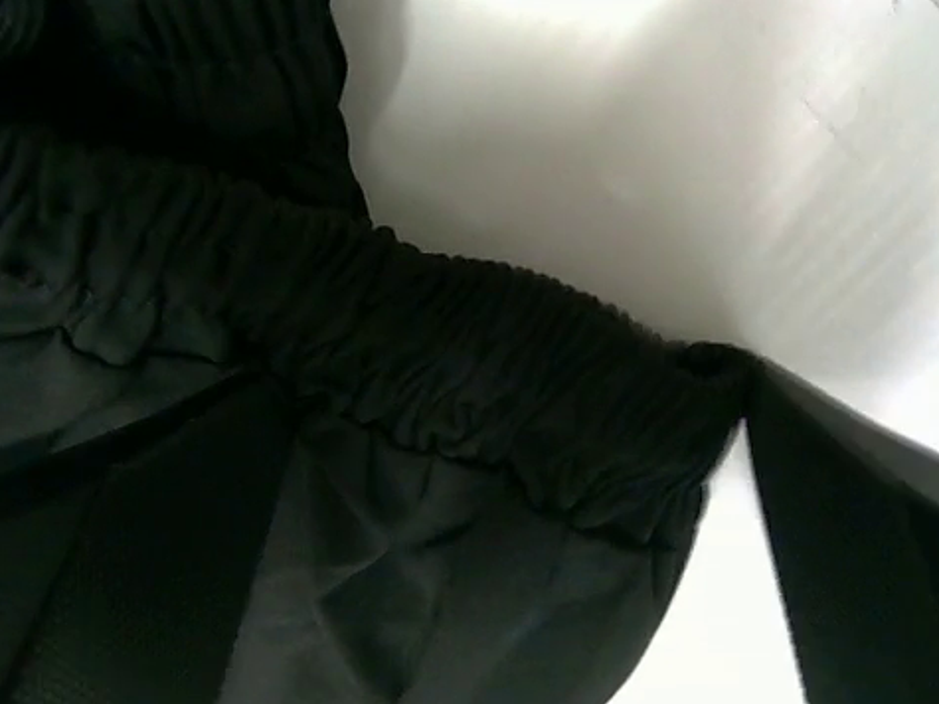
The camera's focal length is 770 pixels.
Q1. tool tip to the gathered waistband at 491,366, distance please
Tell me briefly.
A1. From the end effector fingertips to the gathered waistband at 491,366 it is 1.9 centimeters.

